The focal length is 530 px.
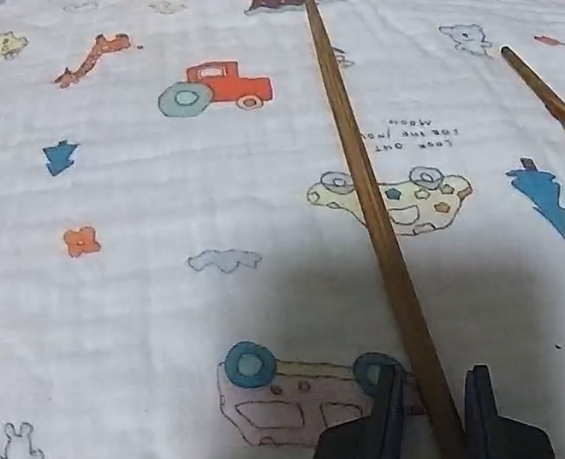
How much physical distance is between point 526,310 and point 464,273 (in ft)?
0.068

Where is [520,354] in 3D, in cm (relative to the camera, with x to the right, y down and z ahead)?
(6.1, 3.3, 12.4)

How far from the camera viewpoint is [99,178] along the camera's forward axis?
0.178 m

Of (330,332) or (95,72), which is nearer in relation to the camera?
(330,332)

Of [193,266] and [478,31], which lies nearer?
[193,266]

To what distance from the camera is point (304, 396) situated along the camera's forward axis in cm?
12.5

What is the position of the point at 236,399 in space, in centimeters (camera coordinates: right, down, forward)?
(-1.3, 4.1, 12.6)

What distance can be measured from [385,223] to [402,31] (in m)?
0.113

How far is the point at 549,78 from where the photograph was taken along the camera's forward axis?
0.199 m

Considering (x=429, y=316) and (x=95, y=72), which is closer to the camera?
(x=429, y=316)

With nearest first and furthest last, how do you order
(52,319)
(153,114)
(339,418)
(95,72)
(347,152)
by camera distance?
(339,418)
(52,319)
(347,152)
(153,114)
(95,72)

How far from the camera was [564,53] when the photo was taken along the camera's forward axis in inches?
8.33

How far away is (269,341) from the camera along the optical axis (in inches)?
5.33

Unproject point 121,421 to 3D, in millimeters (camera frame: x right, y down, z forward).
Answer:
(-43, 47, 125)

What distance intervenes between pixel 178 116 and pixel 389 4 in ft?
0.392

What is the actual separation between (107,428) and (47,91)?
0.156m

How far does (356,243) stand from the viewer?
0.152 m

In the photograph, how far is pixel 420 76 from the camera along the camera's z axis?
0.199 m

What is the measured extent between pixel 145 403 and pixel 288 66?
141 mm

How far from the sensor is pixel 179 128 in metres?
0.191

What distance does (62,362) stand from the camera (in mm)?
136

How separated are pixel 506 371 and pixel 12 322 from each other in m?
0.143

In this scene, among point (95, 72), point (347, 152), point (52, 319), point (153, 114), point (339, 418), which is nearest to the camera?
point (339, 418)
